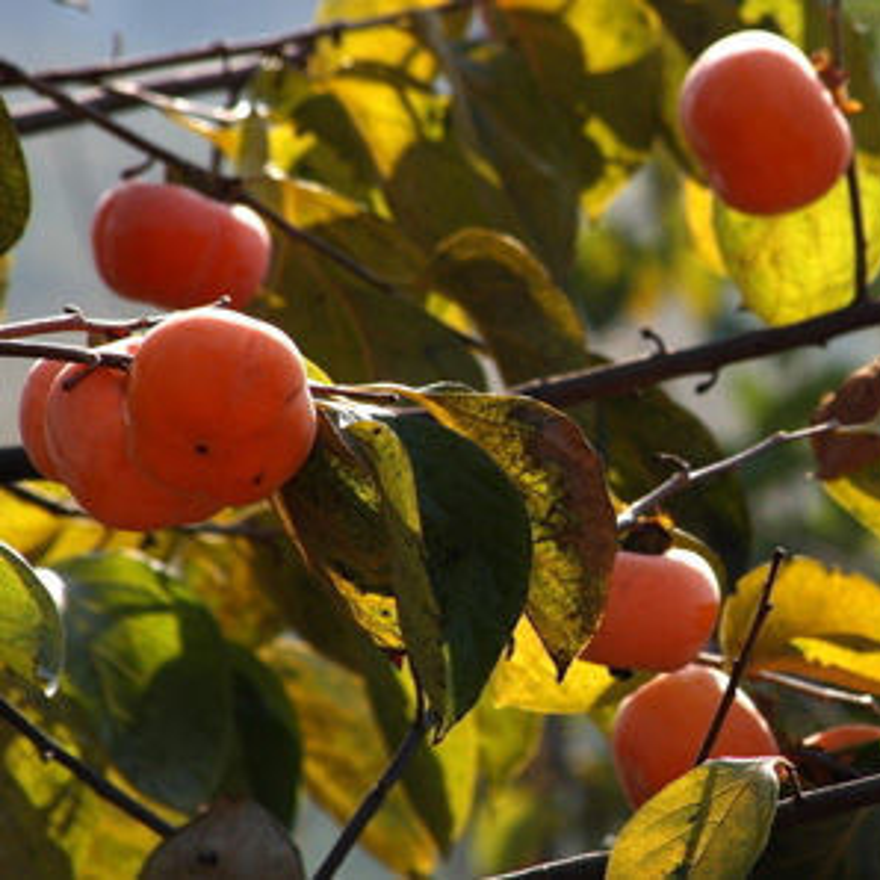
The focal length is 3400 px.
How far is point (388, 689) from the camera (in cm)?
132.4
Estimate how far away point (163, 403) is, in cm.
92.7
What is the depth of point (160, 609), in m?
1.296
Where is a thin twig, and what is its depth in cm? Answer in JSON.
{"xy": [713, 473], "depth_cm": 114.4}
